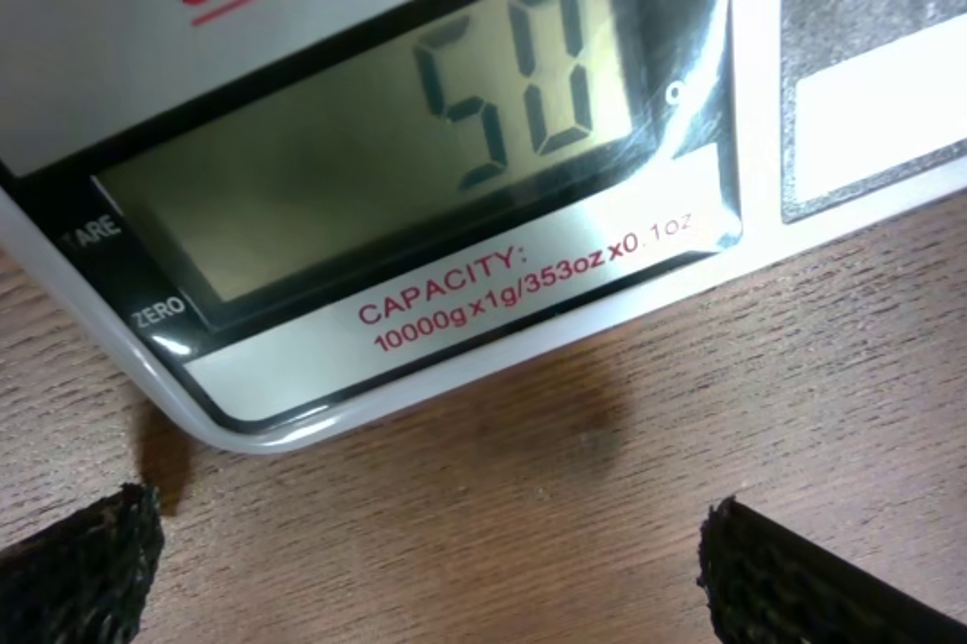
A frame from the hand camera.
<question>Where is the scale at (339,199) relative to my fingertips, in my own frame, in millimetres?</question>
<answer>Left by 9mm, then up by 57mm, then back by 12mm</answer>
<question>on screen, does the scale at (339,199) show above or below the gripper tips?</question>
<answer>Above</answer>
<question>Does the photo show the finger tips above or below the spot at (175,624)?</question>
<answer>Above</answer>
